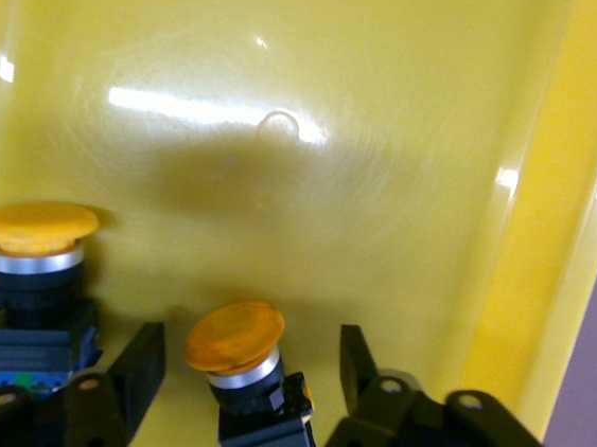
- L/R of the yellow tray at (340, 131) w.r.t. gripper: right
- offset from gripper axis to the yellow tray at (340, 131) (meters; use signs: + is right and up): [0.036, 0.084]
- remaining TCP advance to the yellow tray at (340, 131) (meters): 0.017
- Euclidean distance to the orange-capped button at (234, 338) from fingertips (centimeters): 1.3
